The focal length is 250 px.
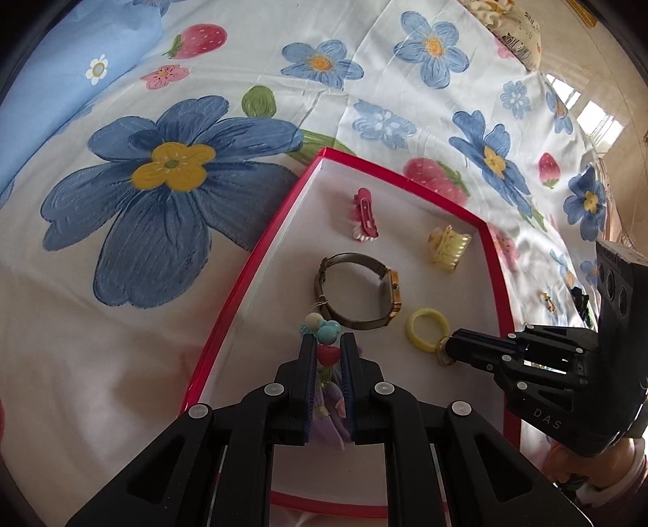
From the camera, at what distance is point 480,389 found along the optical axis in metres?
0.161

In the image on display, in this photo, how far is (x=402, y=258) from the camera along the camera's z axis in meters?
0.214

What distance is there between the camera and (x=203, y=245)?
0.517 feet

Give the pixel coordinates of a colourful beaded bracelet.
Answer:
(324, 332)

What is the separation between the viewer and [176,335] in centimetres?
12.2

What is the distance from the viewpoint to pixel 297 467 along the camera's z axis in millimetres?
106

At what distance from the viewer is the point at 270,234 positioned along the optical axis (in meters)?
0.159

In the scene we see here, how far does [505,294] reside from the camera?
0.194 meters

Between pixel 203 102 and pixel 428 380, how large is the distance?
386 mm

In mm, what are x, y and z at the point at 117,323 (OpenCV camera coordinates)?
(-128, 28, 109)

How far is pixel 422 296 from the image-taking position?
0.649 ft

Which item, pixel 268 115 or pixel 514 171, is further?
pixel 514 171

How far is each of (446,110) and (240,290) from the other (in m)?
0.538

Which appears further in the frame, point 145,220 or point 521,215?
point 521,215

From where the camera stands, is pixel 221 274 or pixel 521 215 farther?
pixel 521 215

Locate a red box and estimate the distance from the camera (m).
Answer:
(259, 259), 0.150 m

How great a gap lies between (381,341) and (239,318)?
0.310ft

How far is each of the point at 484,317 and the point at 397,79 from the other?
443 millimetres

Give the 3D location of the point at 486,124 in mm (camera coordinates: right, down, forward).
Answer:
(368, -357, 413)
